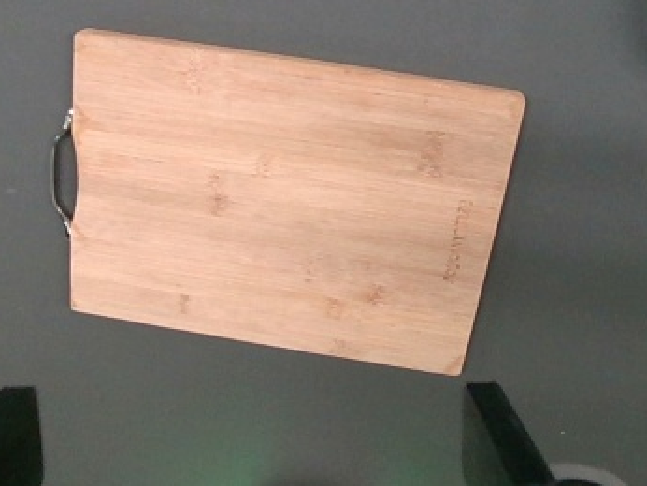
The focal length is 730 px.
From the image, the width of the board at pixel (270, 200) is estimated at 326 millimeters.
